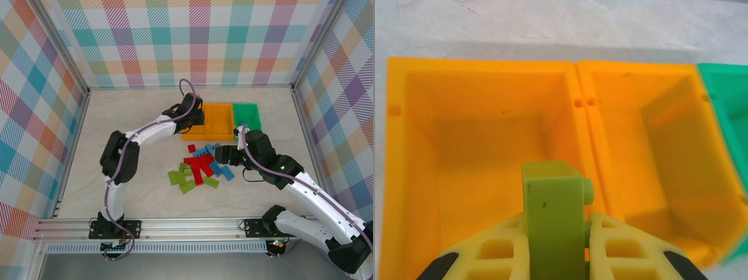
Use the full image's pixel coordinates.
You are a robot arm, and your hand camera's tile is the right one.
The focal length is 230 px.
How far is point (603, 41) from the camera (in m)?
0.29
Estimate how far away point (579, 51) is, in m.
0.28
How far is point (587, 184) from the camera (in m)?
0.08
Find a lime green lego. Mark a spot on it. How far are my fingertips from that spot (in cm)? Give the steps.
Where the fingertips would meet: pixel (560, 227), depth ~ 9.3 cm
Lime green lego: pixel (553, 198), depth ~ 6.8 cm
Forward = object depth - fingertip depth = 6.8 - 9.3 = -2.5 cm
Right of the fingertips ~ -0.2 cm
Down from the fingertips ~ -1.8 cm
Distance = sqrt(forward**2 + right**2 + down**2) = sqrt((-2.5)**2 + (-0.2)**2 + (-1.8)**2) = 3.1 cm
